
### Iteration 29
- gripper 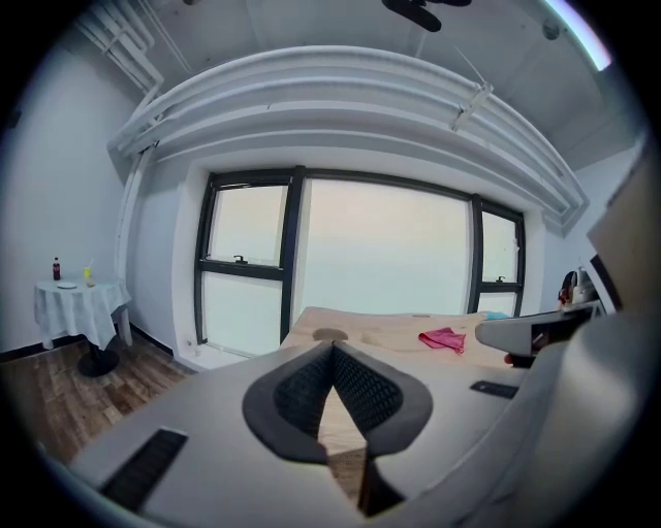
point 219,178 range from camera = 118.0cm
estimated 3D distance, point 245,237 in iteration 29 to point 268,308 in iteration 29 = 63.9cm

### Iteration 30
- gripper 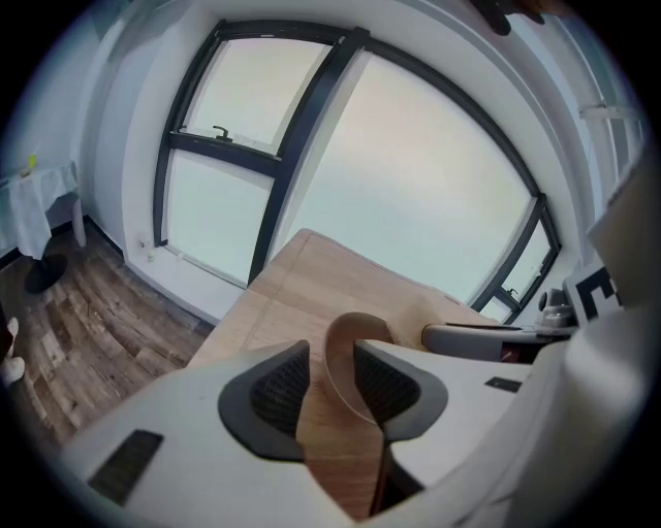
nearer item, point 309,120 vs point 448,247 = Point 309,120
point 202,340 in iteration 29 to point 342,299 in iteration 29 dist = 140.9cm
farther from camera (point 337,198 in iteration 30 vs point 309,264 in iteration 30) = Point 337,198 in iteration 30

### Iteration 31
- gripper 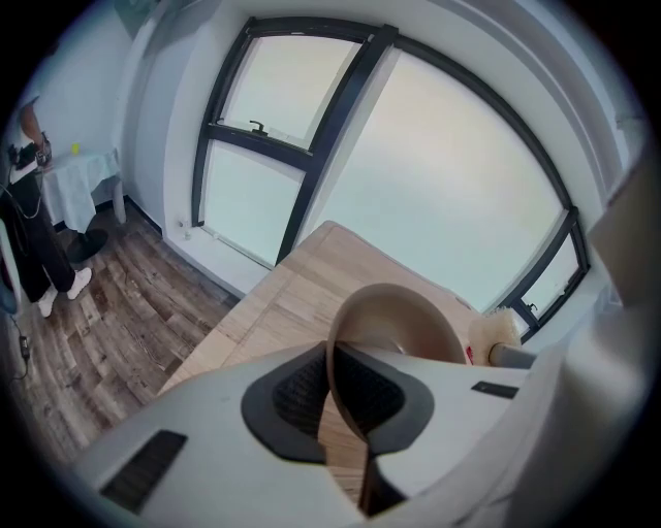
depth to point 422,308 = 12.2cm
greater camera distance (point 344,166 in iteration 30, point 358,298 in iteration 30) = Point 344,166 in iteration 30
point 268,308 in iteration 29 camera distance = 116.9cm
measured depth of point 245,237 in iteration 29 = 122.9cm
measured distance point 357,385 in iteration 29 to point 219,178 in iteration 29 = 172.8cm
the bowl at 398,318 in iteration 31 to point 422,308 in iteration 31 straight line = 2.4cm
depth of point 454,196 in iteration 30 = 70.4cm
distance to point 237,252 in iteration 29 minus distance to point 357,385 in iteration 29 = 115.7cm
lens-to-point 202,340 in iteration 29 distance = 115.6cm
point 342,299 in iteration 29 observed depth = 118.9cm
